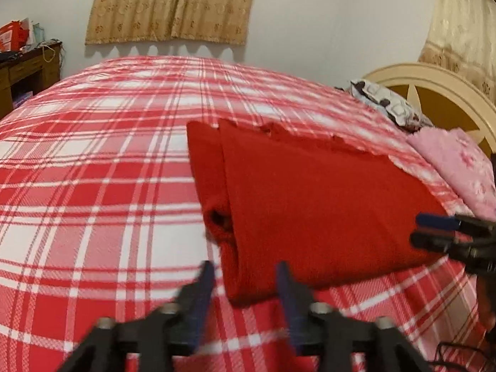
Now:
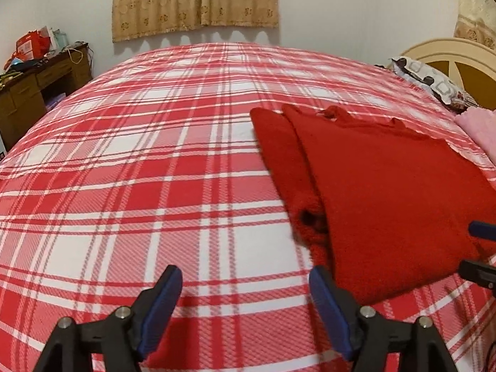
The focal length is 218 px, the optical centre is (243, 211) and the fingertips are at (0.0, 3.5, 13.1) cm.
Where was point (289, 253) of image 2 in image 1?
[200, 249]
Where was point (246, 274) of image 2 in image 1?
[160, 265]
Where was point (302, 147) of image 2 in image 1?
[223, 157]
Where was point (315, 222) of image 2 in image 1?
[224, 222]
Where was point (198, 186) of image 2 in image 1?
[130, 188]
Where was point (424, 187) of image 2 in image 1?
[351, 197]
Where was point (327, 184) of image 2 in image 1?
[240, 190]
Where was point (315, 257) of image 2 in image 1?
[223, 253]
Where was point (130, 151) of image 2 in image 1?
[79, 155]
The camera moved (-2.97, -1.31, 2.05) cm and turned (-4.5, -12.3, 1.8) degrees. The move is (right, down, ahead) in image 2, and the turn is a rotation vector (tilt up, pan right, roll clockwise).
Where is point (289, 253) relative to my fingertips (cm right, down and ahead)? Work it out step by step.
Same point in image 1: (200, 249)
Lens distortion: small
With the camera's turn undone = (200, 249) rotated by (4.5, 12.3, -1.8) degrees = (248, 232)
Parallax in x = 248 − 289 = -41 px
Pixels from centre = 248 − 243 = 5 px
Depth = (focal length × move right − pixels from centre × move ahead) ÷ parallax = (218 × (-2.97) − 5 × 2.05) ÷ (-41) = (-647.46 − 10.25) ÷ (-41) = -657.71 ÷ (-41) = 16.0 cm
Right of the camera = (x − centre x) × depth ÷ focal length = (289 − 243) × 16.0 ÷ 218 = 3.4 cm
Down from the camera = (y − centre y) × depth ÷ focal length = (253 − 211) × 16.0 ÷ 218 = 3.1 cm
From the fingertips = (right, down, depth) − fingertips = (3.4, 3.1, 16.0) − (0.0, 3.5, 13.1) = (3.4, -0.4, 2.9) cm
Would closing now pinch that exact spot? no
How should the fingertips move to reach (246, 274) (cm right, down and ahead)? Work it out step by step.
Same point in image 1: (160, 265)
Lens distortion: too large to triangulate
Depth ≈ 14.2 cm
Right of the camera = (x − centre x) × depth ÷ focal length = (246 − 243) × 14.2 ÷ 218 = 0.2 cm
Down from the camera = (y − centre y) × depth ÷ focal length = (274 − 211) × 14.2 ÷ 218 = 4.1 cm
From the fingertips = (right, down, depth) − fingertips = (0.2, 4.1, 14.2) − (0.0, 3.5, 13.1) = (0.2, 0.6, 1.1) cm
Would closing now pinch that exact spot? maybe
